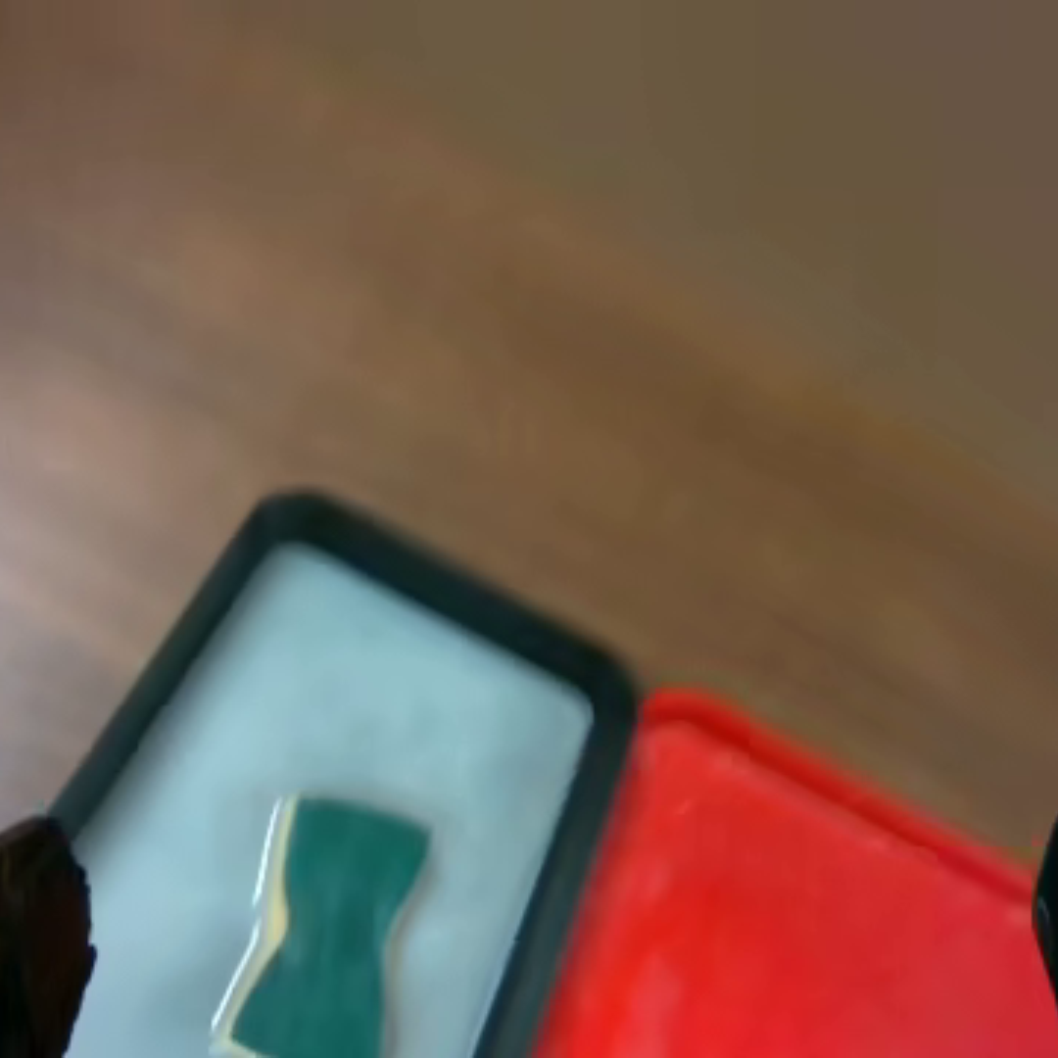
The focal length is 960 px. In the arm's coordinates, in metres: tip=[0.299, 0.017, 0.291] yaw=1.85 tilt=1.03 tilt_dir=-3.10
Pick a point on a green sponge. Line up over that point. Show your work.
Green sponge: pixel (304, 1012)
Going straight down, the gripper lands at: (244, 1021)
Error right in the image ~ 0.020 m
Error up in the image ~ 0.003 m
Image right, in the arm's axes = (cos(yaw), sin(yaw)) = (cos(1.85), sin(1.85)) = (-0.276, 0.961)
Image up, in the arm's axes = (-sin(yaw), cos(yaw)) = (-0.961, -0.276)
Move = error right * image right + error up * image up = 0.020 * (-0.276, 0.961) + 0.003 * (-0.961, -0.276) = (-0.008, 0.018) m
New position = tip + move = (0.299, 0.017) + (-0.008, 0.018) = (0.291, 0.035) m
Distance to move = sqrt((-0.008)**2 + 0.018**2) = 0.01970 m
Already lined up (within 0.02 m)? 0.01970 < 0.02, so yes
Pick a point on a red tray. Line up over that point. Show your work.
Red tray: pixel (806, 930)
Going straight down, the gripper lands at: (244, 1021)
Error right in the image ~ 0.244 m
Error up in the image ~ 0.045 m
Image right, in the arm's axes = (cos(yaw), sin(yaw)) = (cos(1.85), sin(1.85)) = (-0.276, 0.961)
Image up, in the arm's axes = (-sin(yaw), cos(yaw)) = (-0.961, -0.276)
Move = error right * image right + error up * image up = 0.244 * (-0.276, 0.961) + 0.045 * (-0.961, -0.276) = (-0.111, 0.222) m
New position = tip + move = (0.299, 0.017) + (-0.111, 0.222) = (0.188, 0.239) m
Distance to move = sqrt((-0.111)**2 + 0.222**2) = 0.248 m
Already lined up (within 0.02 m)? 0.248 >= 0.02, so no
